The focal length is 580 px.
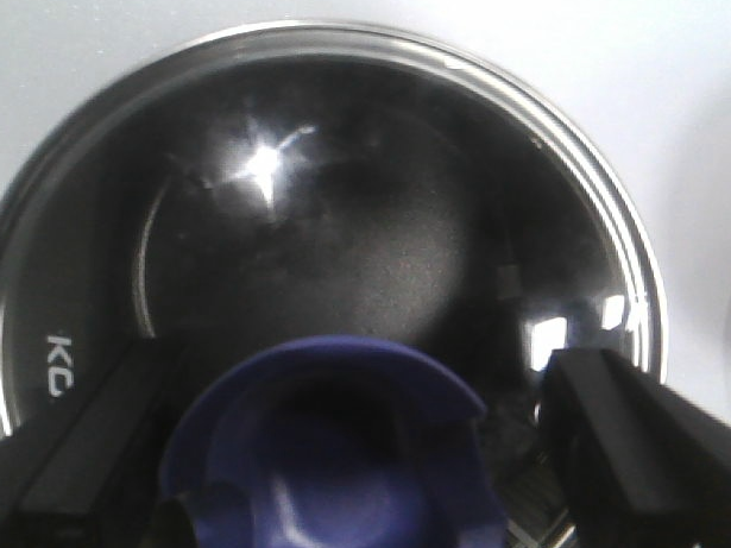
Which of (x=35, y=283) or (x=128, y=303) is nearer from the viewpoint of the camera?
(x=35, y=283)

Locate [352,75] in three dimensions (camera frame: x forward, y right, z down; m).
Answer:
(0.192, -0.004, -0.066)

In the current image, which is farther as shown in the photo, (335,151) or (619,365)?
(335,151)

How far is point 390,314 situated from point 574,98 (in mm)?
111

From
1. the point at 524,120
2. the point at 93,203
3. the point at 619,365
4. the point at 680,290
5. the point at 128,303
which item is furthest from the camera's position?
the point at 680,290

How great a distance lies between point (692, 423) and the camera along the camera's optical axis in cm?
8.1

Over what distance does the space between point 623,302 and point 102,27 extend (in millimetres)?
194

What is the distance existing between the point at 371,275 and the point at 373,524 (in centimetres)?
12.5

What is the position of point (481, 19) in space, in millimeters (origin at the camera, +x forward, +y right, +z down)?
(214, 43, -95)

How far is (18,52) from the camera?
20.4 centimetres

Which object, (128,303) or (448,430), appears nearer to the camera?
(448,430)

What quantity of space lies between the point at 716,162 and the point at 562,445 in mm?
193

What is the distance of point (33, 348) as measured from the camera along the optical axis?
16.2 cm

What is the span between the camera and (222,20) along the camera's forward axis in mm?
207

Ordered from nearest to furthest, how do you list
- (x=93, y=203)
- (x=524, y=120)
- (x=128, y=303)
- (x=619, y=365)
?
(x=619, y=365), (x=524, y=120), (x=93, y=203), (x=128, y=303)

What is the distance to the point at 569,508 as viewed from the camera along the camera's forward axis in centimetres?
9.5

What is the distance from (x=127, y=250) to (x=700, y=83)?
0.742 feet

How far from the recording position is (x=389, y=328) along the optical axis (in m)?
0.226

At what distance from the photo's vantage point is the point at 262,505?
0.103m

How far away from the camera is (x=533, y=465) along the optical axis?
184 mm

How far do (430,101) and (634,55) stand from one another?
89 millimetres

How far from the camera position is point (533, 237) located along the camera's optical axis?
20.7 cm

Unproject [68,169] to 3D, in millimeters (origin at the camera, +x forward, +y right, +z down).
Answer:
(156, -79, -28)
